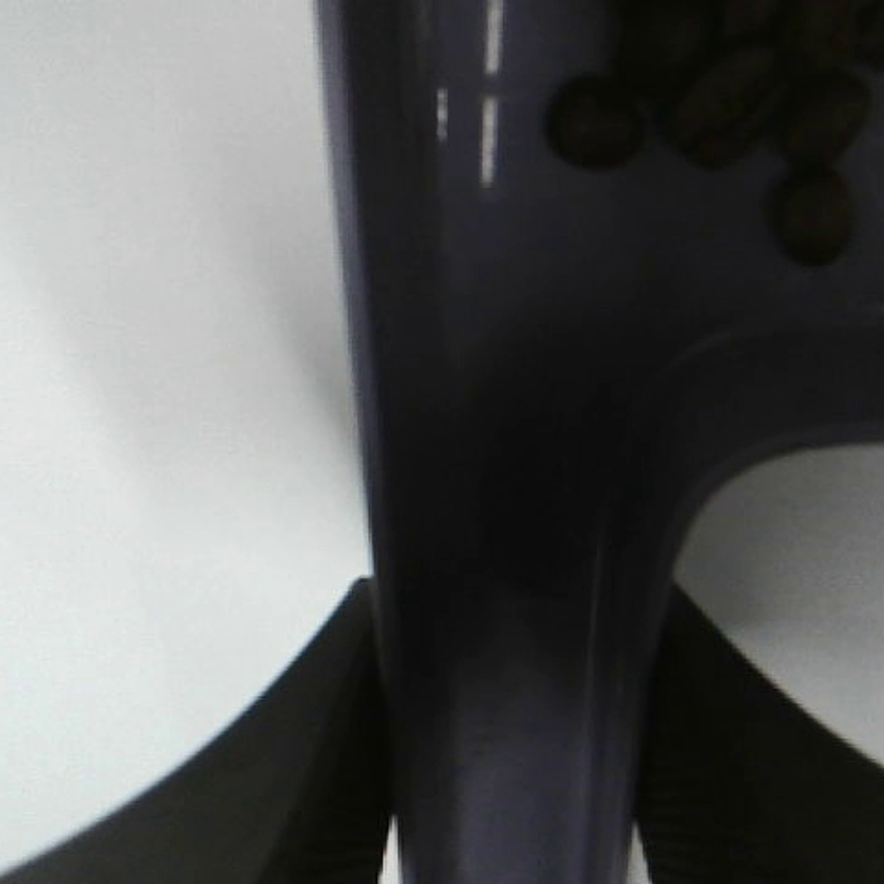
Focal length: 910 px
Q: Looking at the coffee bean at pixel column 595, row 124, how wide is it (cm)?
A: Approximately 1.1 cm.
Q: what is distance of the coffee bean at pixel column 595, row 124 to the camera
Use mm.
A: That's 105 mm.
